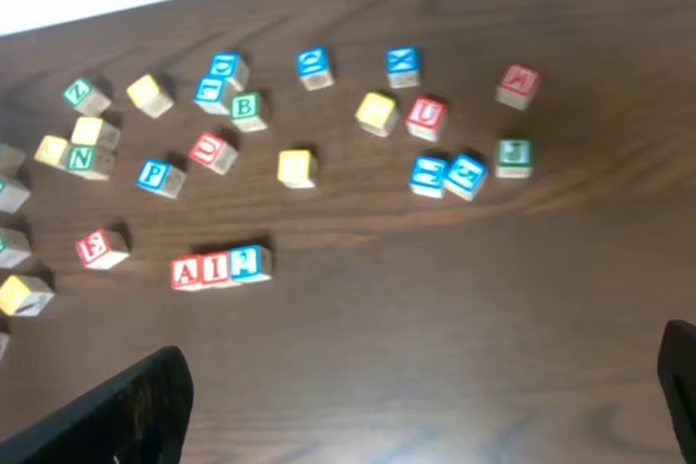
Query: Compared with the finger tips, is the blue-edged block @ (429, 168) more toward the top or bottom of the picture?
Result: top
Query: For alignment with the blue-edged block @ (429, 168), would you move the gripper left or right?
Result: right
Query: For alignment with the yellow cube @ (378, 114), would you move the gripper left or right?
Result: left
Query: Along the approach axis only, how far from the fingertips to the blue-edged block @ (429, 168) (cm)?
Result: around 34.9 cm
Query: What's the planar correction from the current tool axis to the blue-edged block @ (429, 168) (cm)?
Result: 1.6 cm right; 8.0 cm down
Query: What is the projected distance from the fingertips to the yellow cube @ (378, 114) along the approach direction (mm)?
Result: around 392 mm
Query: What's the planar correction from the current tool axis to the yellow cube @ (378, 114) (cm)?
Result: 3.5 cm left; 3.8 cm down
